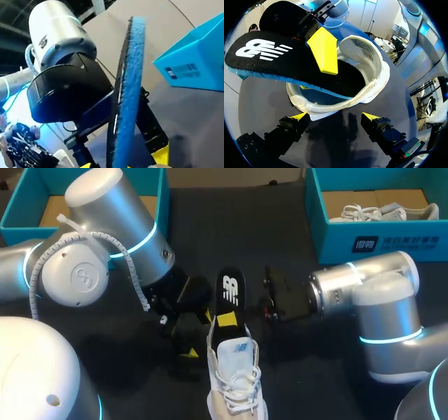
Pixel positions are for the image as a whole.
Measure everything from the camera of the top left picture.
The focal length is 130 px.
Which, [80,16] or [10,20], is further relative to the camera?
[80,16]

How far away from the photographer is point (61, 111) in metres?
0.127

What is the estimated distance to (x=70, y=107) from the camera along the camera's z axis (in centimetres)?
13.1

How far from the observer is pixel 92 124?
160 millimetres

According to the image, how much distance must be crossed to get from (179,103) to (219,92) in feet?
0.501

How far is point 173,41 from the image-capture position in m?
1.727

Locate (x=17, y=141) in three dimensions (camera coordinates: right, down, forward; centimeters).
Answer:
(-97.9, 53.4, 103.6)

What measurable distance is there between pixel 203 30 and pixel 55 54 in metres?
0.635

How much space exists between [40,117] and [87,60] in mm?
89

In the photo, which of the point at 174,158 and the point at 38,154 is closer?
the point at 174,158

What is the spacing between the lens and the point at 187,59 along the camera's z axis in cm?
33.2

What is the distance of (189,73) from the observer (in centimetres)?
36.9

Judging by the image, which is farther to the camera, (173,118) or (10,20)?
(10,20)

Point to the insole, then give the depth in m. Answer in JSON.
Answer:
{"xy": [123, 105], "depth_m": 0.062}

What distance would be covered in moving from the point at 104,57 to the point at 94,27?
508 mm

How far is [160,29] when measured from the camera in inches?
68.53

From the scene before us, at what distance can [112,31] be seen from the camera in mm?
1866

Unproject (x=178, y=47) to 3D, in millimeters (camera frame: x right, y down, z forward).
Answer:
(328, -198, 603)
